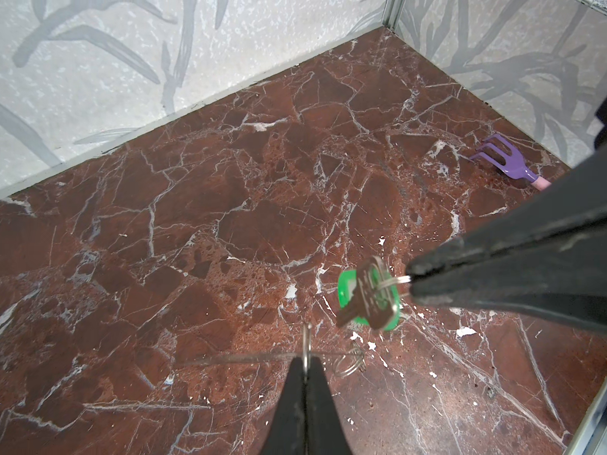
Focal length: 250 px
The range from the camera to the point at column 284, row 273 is 36.7 cm.
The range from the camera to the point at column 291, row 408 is 6.9 cm.
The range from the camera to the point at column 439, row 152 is 48.1 cm.
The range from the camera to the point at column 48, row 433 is 28.1 cm.
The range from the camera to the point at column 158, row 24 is 39.9 cm.
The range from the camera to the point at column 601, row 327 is 7.7 cm.
